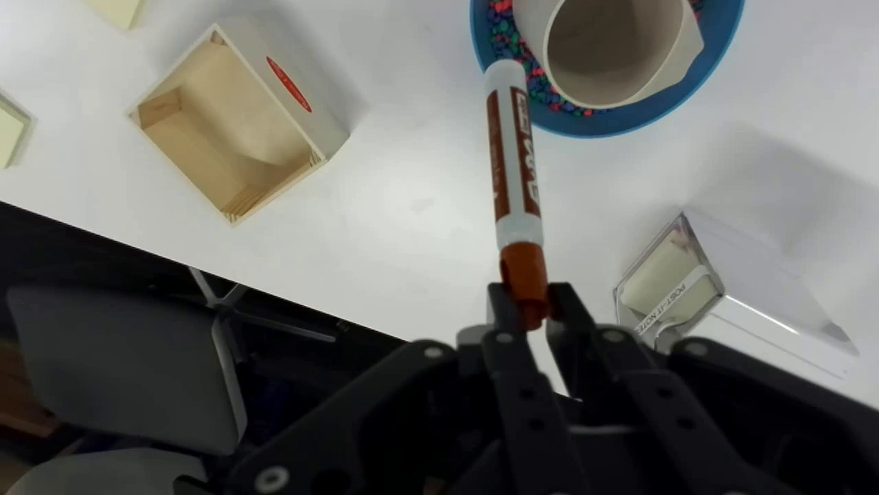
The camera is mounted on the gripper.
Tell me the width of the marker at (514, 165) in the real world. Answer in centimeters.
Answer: 1.6 centimeters
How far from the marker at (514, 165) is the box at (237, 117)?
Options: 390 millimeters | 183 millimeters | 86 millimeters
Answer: 390 millimeters
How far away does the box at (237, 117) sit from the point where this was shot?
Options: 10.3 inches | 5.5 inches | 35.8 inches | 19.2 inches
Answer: 19.2 inches
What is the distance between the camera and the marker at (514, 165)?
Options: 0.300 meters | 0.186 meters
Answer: 0.186 meters
